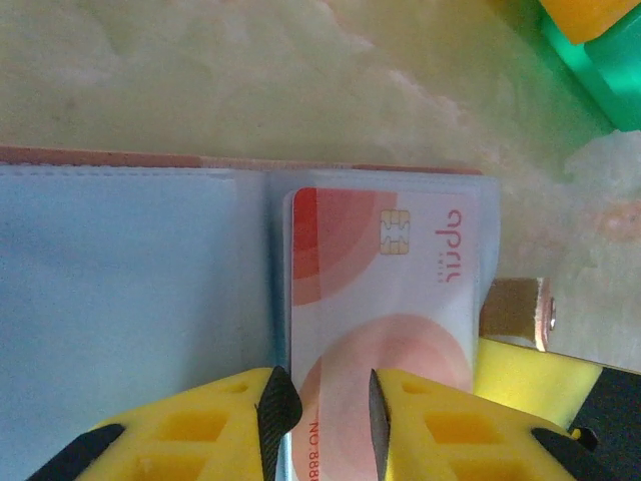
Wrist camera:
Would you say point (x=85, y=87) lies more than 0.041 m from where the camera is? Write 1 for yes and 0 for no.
1
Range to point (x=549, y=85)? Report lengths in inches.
approximately 7.1 in
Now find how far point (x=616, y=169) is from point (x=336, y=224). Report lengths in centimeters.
approximately 22.0 cm
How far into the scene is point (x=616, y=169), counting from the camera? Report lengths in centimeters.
approximately 22.7 cm
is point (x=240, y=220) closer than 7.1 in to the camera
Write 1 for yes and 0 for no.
1
